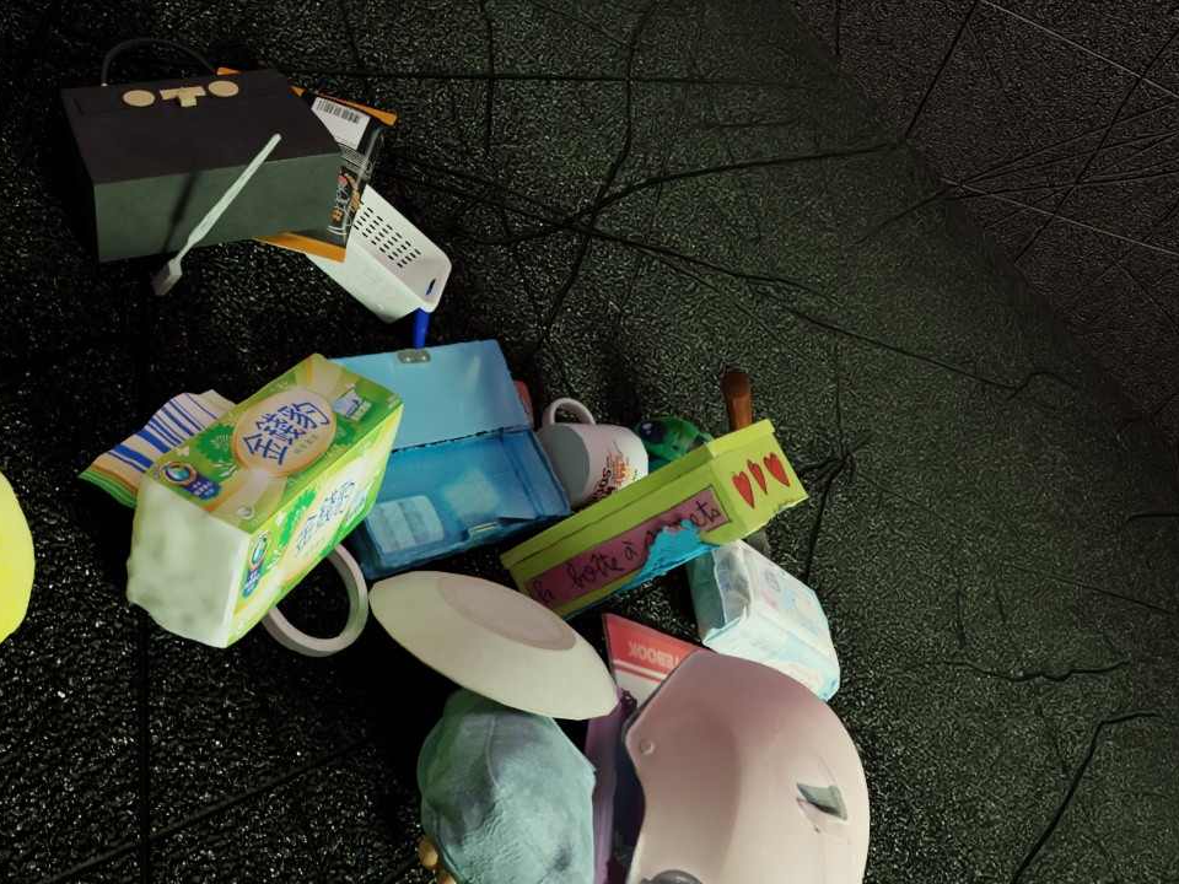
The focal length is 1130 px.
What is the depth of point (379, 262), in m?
0.951
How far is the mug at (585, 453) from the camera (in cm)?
102.5
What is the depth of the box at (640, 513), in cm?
90.8
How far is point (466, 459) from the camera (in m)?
0.895
